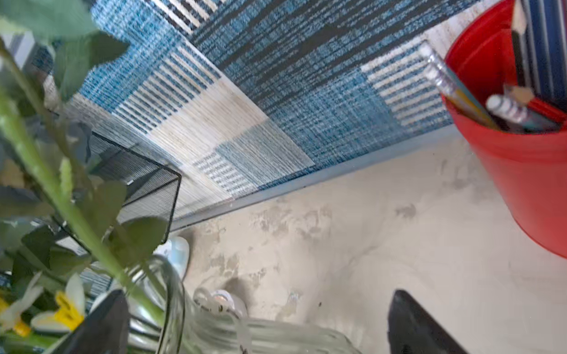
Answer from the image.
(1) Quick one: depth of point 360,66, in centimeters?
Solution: 33.6 cm
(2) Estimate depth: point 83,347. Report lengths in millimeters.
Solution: 76 mm
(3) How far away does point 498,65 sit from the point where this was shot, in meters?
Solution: 0.211 m
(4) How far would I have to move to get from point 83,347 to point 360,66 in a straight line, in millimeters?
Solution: 329 mm
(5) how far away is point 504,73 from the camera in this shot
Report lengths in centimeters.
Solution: 21.2 cm
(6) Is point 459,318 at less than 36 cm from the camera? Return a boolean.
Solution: True
